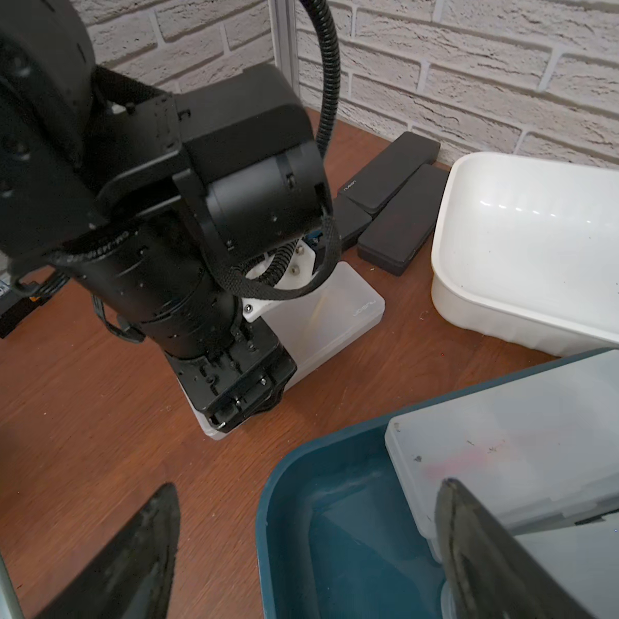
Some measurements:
The distance from the camera to the black case at pixel [398, 230] is 46 cm.
The off-center distance of the black case at pixel [398, 230] from the gripper centerline is 11 cm right.
